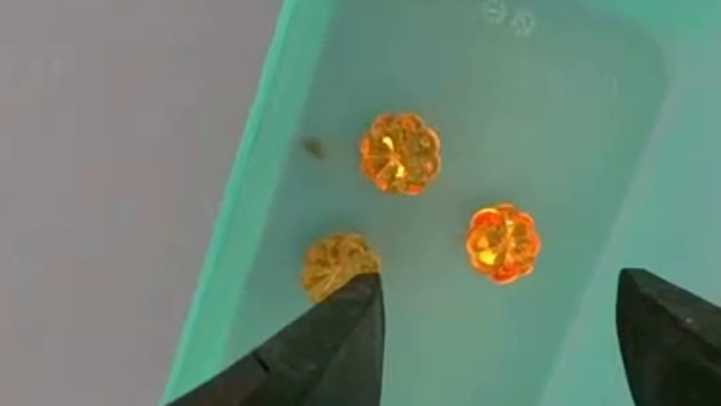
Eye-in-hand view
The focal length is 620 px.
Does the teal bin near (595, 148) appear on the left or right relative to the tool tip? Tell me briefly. Right, I think.
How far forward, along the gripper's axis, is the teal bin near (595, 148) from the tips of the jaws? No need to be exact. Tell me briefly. 10 centimetres.
